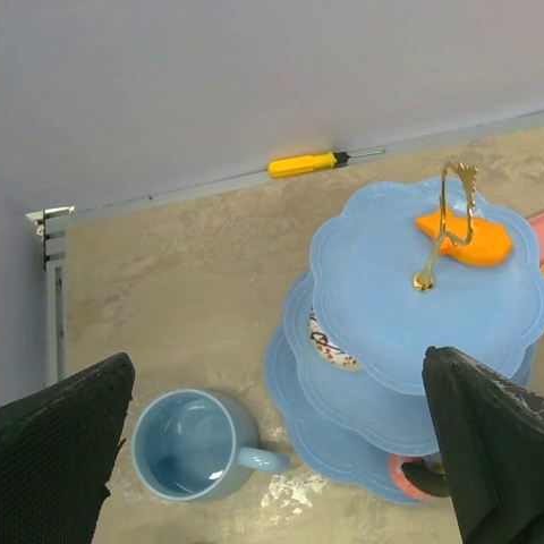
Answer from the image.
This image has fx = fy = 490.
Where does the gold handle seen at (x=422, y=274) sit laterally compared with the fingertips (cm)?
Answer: Close to 8.1 centimetres to the right.
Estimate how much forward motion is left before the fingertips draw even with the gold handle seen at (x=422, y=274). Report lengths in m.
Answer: 0.134 metres along the approach axis.
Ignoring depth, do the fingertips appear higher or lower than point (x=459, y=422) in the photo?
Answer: In the photo, the fingertips appear higher than point (x=459, y=422).
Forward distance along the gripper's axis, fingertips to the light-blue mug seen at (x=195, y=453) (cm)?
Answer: Roughly 11.0 centimetres.
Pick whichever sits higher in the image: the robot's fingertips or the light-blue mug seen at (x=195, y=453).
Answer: In the image, the robot's fingertips appear higher than the light-blue mug seen at (x=195, y=453).
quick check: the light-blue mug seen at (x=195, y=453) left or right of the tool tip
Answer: Left for the light-blue mug seen at (x=195, y=453).
